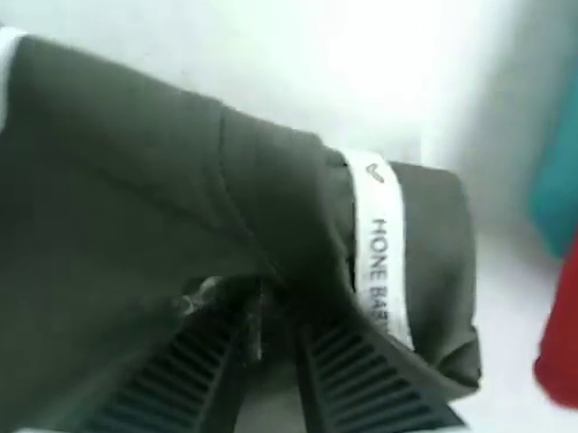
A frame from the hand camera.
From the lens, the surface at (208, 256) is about 12.4 cm away.
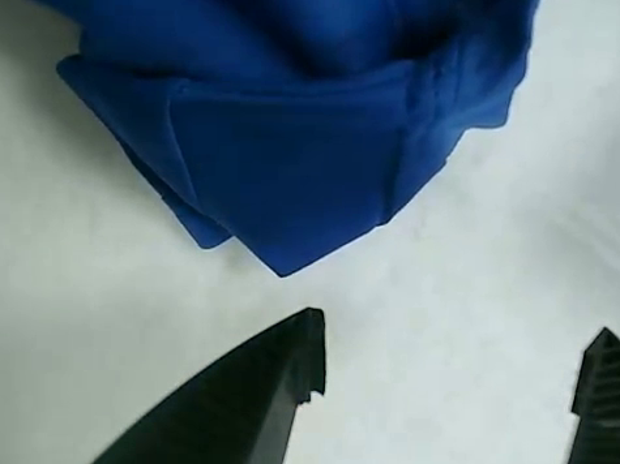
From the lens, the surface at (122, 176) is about 16.5 cm away.
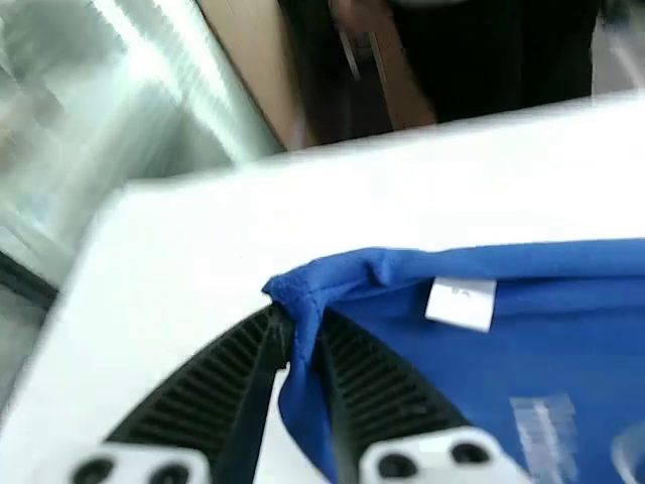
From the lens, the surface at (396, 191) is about 50.1 cm away.
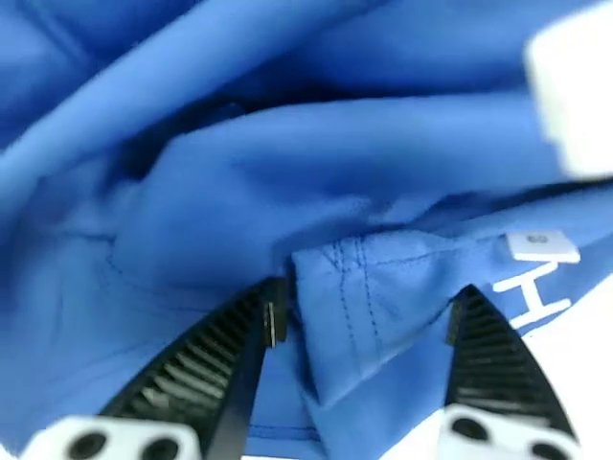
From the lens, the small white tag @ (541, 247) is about 12.6 cm away.
